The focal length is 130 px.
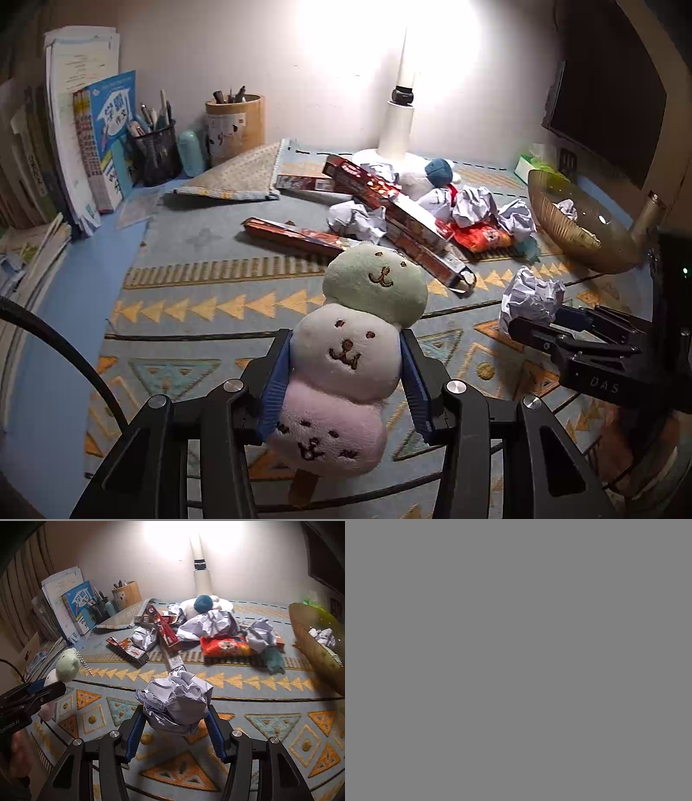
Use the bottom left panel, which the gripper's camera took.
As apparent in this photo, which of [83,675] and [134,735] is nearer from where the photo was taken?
[134,735]

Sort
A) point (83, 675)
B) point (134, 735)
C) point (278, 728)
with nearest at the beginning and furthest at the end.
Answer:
point (134, 735) → point (278, 728) → point (83, 675)

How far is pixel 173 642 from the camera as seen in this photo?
0.191 meters

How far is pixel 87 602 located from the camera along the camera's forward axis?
0.423 m

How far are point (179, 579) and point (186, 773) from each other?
487 mm

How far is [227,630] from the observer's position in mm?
189

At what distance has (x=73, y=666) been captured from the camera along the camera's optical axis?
0.414 feet

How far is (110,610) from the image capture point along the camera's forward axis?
0.421 metres

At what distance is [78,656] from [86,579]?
540mm

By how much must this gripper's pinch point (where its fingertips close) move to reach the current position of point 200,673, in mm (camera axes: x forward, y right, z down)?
(61, 37, -37)

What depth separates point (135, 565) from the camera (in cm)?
33.9

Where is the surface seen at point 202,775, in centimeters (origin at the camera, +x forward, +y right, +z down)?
(10.2, 2.8, 10.1)

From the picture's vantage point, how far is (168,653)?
20.7cm

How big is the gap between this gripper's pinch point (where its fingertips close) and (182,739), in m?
0.036

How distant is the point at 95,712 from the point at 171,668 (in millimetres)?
141

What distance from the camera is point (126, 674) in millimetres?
222

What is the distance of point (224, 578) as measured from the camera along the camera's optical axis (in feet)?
1.055

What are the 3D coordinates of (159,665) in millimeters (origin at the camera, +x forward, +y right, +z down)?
(219, -24, -13)

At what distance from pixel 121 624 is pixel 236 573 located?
1.303 feet

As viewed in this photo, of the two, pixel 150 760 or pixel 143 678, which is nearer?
pixel 150 760

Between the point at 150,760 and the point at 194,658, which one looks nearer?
the point at 150,760

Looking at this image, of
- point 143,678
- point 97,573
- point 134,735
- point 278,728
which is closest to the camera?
point 134,735

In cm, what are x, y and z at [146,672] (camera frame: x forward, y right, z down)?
(21.6, -4.5, -0.2)

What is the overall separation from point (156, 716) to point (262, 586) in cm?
48.0

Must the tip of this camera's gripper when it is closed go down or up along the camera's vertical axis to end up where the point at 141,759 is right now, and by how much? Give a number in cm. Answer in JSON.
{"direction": "down", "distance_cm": 5.9}

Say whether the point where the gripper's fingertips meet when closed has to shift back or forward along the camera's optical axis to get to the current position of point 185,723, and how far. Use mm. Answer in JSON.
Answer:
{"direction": "back", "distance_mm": 32}

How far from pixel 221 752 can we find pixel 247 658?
6.66 inches
